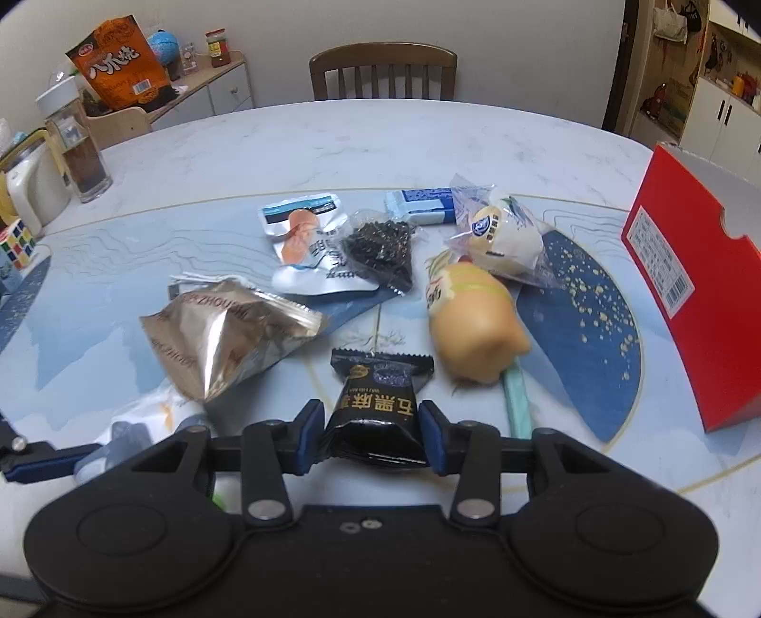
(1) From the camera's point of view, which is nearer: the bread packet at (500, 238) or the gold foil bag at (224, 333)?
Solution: gold foil bag
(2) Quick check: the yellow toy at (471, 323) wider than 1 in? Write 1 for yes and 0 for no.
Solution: 1
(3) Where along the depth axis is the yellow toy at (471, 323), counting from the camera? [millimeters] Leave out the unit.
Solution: 160
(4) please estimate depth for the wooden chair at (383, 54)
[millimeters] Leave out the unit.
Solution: 819
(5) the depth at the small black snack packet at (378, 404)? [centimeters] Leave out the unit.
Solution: 12.9
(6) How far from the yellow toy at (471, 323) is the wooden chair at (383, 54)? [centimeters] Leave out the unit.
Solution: 103.2
